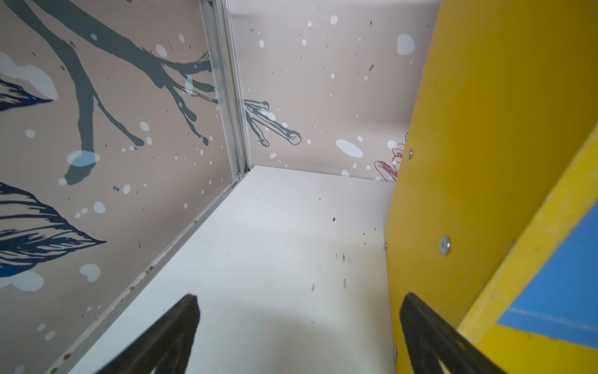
Input: Pick the nearer of the surface at (260, 213) and the surface at (54, 30).
Output: the surface at (54, 30)
Input: Which is further into the scene, the surface at (291, 39) or the surface at (455, 141)?
Output: the surface at (291, 39)
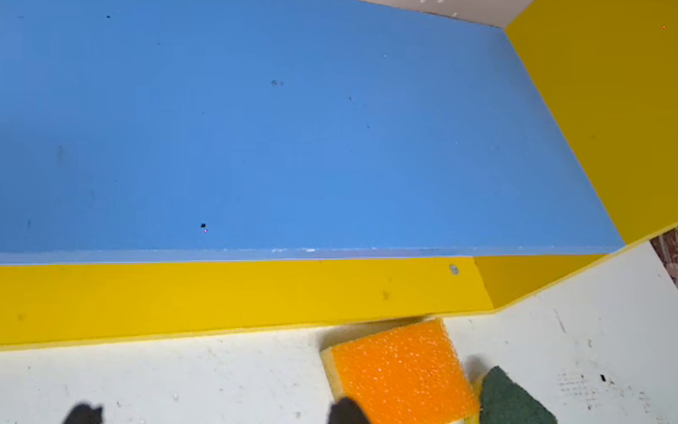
Input: Pick the nearer of the surface at (62, 92) and the surface at (299, 305).
Output: the surface at (62, 92)
Input: Which is further into the scene, the surface at (629, 376) or the surface at (339, 291)?
Output: the surface at (629, 376)
